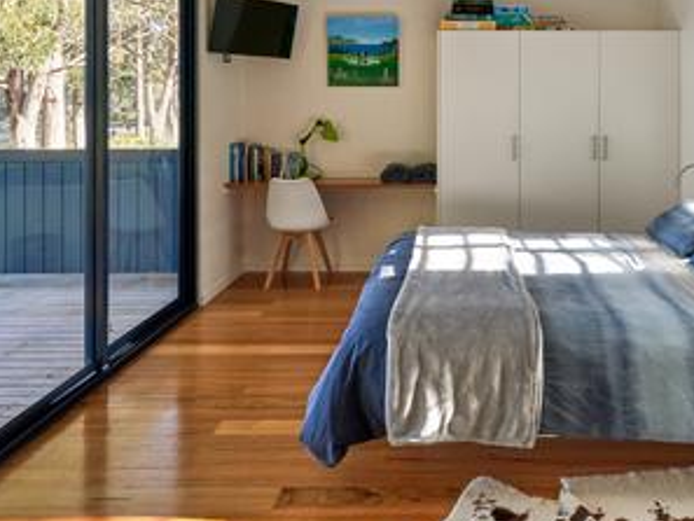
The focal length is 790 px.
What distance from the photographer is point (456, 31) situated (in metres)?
5.34

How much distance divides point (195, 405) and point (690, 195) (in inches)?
137

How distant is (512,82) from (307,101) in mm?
1606

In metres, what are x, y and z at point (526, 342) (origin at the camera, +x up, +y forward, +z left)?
(-0.27, 2.56, -0.59)

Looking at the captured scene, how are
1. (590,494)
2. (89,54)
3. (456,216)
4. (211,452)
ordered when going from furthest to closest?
(456,216) → (89,54) → (211,452) → (590,494)

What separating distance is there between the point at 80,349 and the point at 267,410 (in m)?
0.99

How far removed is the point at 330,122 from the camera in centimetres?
598

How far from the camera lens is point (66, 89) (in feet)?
11.9

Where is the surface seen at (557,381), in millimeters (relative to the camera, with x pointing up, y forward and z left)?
(-390, 2511, -680)

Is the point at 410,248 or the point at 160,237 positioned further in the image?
the point at 160,237

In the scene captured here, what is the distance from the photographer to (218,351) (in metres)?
4.31

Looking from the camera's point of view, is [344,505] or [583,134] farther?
[583,134]

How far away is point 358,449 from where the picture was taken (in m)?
3.01

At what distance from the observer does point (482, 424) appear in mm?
2523

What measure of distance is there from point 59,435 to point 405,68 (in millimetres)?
3685

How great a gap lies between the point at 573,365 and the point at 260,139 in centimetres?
404

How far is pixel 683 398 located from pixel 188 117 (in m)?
3.61

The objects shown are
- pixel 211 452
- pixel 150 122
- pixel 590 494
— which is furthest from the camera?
pixel 150 122

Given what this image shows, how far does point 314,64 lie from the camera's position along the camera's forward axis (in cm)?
596

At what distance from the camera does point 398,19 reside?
5.84m

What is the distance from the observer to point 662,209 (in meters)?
5.33

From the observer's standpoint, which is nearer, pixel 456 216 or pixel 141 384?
pixel 141 384

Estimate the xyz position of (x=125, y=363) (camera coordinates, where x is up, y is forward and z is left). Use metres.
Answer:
(-0.50, 4.16, 1.08)
